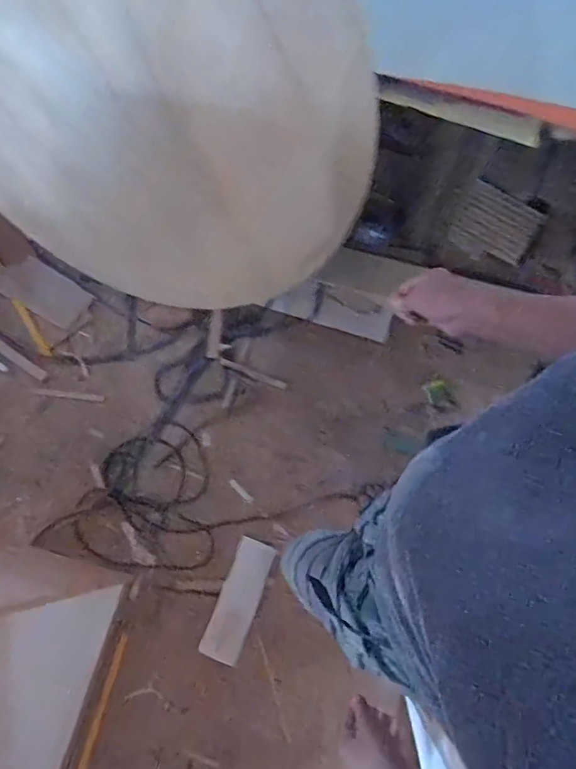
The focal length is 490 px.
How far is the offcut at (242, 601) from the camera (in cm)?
138.0
